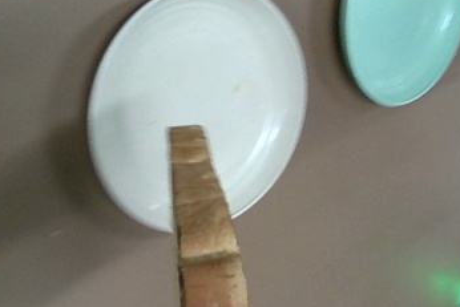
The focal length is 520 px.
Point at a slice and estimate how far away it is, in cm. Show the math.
Position in the image: (210, 279)
Endpoints: (177, 269), (243, 265)
Apparent size = √((243 − 177)² + (269 − 265)²) = 66 px
True size ≈ 1.7 cm
Distance from the camera = focal length × true size / apparent size = 520 × 1.7 / 66 = 13.4 cm
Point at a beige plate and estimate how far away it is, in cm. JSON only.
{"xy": [217, 73], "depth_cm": 42.8}
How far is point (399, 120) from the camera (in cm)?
61.8
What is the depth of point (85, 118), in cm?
37.6
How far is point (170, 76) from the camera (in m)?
0.402
